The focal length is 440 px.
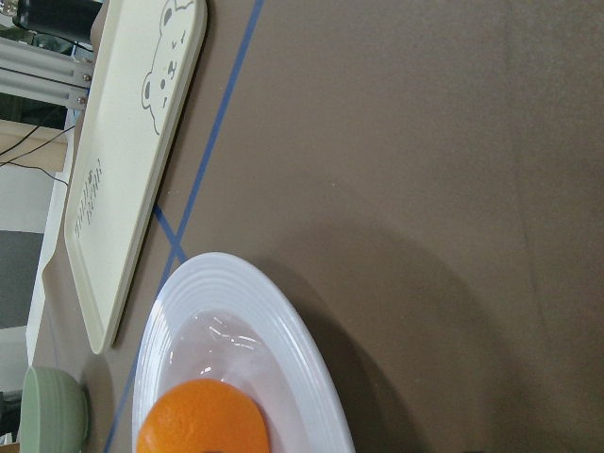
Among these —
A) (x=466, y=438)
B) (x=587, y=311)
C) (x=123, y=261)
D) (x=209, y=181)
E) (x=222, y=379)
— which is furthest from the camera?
(x=123, y=261)

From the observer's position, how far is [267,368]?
0.744ft

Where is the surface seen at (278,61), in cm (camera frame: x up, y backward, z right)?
(9.6, -25.7, -1.4)

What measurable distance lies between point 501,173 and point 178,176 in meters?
0.27

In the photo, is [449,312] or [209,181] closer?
[449,312]

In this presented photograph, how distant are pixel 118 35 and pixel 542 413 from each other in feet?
1.83

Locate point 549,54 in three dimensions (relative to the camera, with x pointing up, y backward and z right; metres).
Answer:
(0.055, -0.139, 0.080)

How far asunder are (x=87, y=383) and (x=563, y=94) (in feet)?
1.89

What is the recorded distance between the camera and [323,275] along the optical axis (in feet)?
0.70

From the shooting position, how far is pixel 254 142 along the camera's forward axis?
0.27m

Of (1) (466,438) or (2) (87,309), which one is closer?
(1) (466,438)

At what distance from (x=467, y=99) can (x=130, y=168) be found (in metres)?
0.37

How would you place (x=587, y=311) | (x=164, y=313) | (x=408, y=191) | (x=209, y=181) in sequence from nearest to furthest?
(x=587, y=311) → (x=408, y=191) → (x=164, y=313) → (x=209, y=181)

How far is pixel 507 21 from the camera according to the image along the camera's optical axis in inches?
5.94

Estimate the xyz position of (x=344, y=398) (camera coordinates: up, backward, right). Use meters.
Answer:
(-0.079, -0.198, 0.019)

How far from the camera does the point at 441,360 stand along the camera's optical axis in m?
0.16

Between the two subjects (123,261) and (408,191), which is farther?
(123,261)

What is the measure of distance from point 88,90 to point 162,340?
0.45 meters

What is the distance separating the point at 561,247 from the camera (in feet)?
0.44

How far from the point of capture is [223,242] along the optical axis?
11.61 inches

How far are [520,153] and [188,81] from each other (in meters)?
0.27

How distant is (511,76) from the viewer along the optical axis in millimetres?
149

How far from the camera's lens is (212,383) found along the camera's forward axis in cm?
23.5
